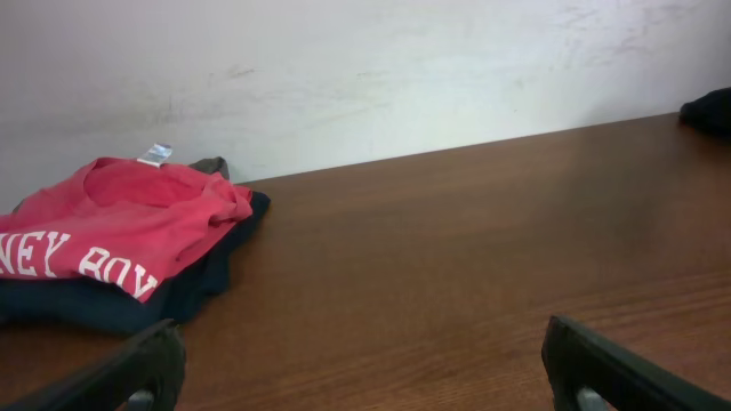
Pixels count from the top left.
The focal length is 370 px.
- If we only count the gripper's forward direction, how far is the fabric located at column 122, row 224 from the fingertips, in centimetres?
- 22.8 centimetres
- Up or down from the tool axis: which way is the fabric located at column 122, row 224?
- down
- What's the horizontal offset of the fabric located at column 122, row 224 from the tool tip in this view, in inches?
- 8.9 inches left
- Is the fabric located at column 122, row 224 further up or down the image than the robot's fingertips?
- up
